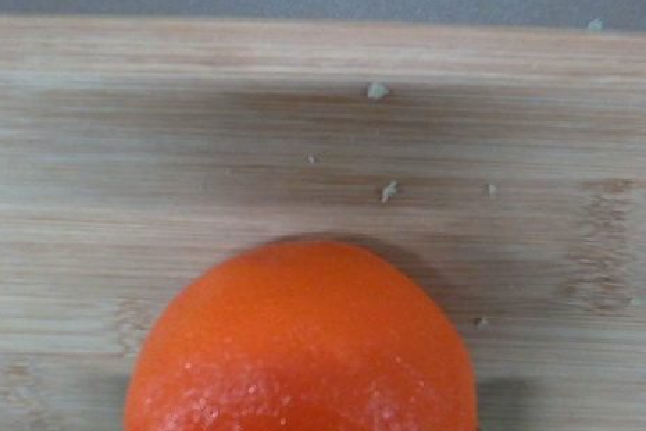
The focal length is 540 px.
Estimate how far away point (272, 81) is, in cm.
12.9
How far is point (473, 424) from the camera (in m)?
0.109
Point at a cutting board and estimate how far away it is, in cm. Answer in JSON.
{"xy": [585, 199], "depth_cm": 13.4}
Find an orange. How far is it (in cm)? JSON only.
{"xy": [304, 389], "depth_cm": 9.7}
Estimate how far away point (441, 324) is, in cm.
11.8
